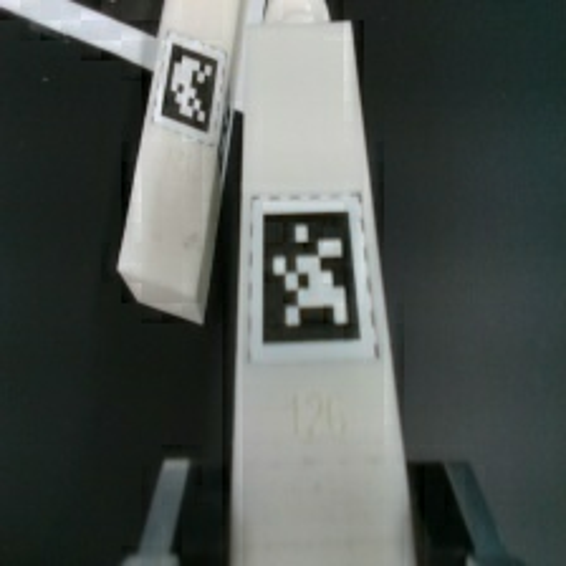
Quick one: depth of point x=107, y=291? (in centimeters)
The depth is 18.1 centimetres.
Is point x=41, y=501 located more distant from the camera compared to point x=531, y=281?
no
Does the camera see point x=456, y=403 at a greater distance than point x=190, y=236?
yes
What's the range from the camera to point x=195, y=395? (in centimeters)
The camera is 17.8 centimetres from point x=195, y=395.
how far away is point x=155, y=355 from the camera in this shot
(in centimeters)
I'd say 17.8 centimetres.
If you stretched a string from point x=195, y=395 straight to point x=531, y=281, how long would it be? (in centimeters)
Just about 17.2 centimetres.
